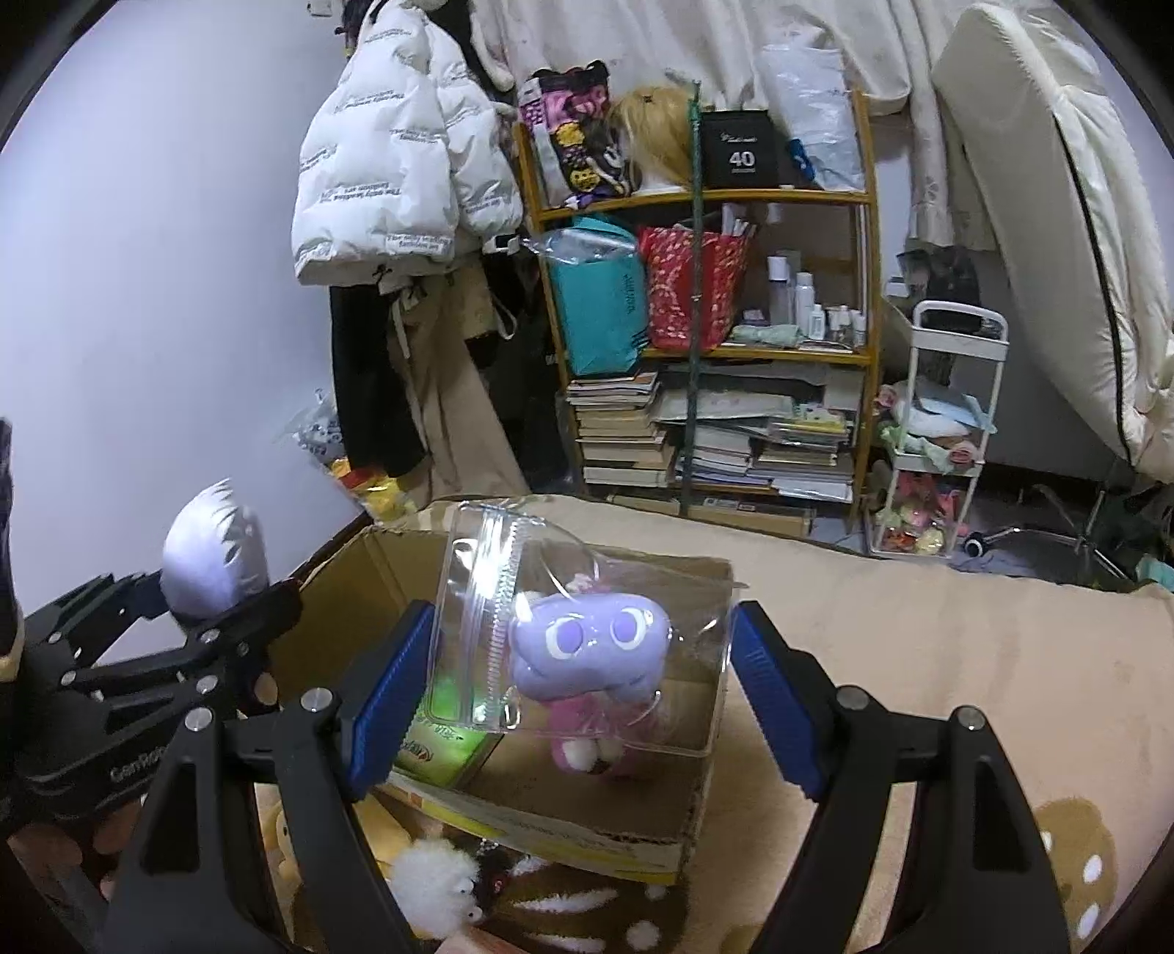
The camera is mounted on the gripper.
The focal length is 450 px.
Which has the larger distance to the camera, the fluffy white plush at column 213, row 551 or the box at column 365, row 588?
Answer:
It's the box.
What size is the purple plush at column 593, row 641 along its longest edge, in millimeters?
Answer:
About 40 mm.
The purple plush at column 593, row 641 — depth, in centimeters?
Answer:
The camera is 10.7 cm from the purple plush at column 593, row 641.
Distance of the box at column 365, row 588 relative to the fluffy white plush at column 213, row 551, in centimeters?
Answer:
About 18.1 cm.
